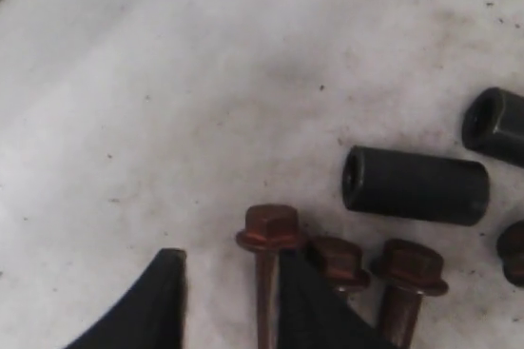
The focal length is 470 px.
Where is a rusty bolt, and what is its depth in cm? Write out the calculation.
Position in the image: (510, 244)
Edges: (510, 225), (510, 281)
Size in the image = 281 − 225 = 56 px
Actual size ≈ 1.5 cm
Distance from the camera = focal length × actual size ÷ size in the image = 470 × 1.5 ÷ 56 = 12.6 cm
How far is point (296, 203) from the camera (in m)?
0.14
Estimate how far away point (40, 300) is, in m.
0.14
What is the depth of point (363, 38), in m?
0.14
